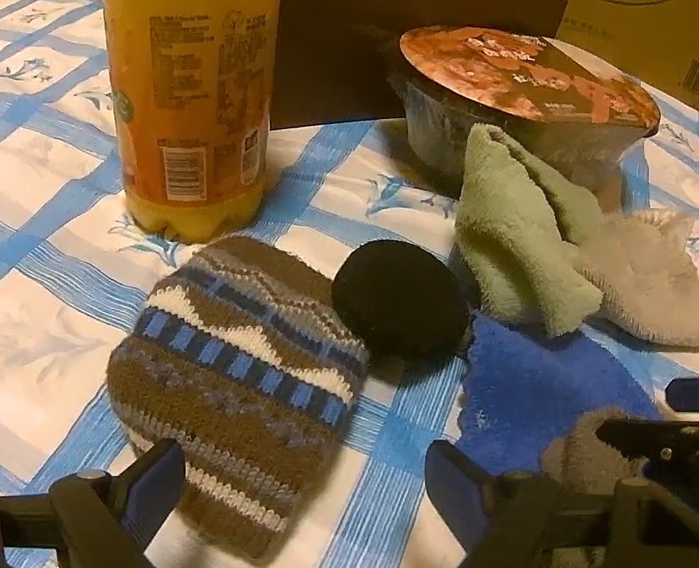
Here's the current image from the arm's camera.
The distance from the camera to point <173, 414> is 181 millimetres.
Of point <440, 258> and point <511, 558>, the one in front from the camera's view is point <511, 558>.
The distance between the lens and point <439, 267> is 270 millimetres.
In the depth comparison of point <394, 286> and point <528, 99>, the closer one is point <394, 286>.
